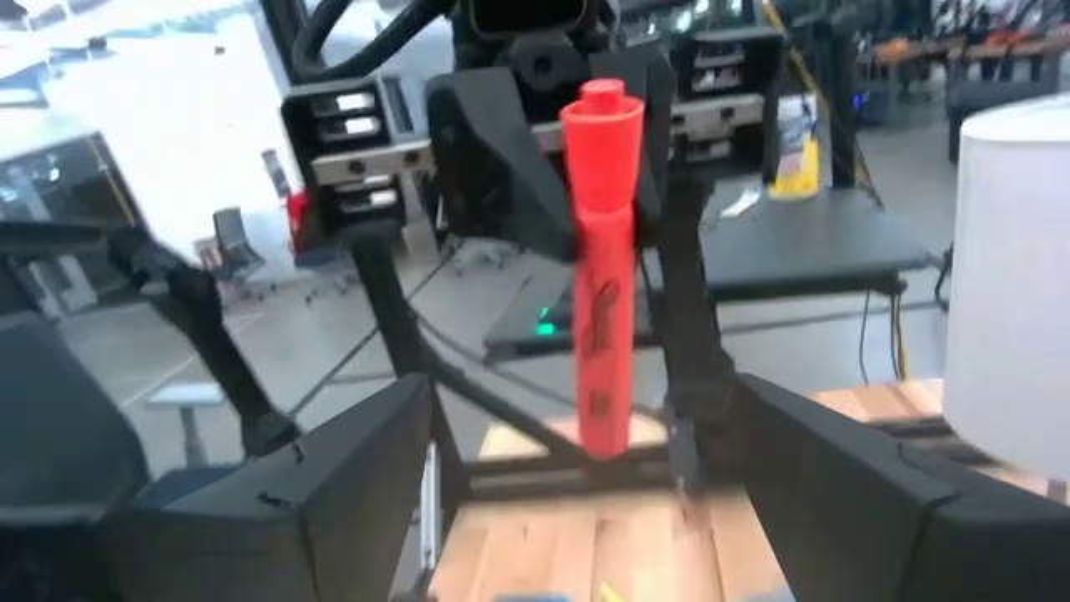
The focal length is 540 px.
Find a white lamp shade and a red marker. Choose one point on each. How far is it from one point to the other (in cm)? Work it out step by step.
White lamp shade: at (1008, 328), depth ≈ 37.4 cm
Red marker: at (604, 116), depth ≈ 12.7 cm
Difference in the image plane ≈ 32.3 cm
Depth difference = 37.4 - 12.7 = 24.7 cm
Distance = √(difference in the image plane² + depth difference²) = √(32.3² + 24.7²) = 40.7 cm
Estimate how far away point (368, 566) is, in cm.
7.6
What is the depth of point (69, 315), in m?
5.13
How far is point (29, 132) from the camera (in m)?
4.45
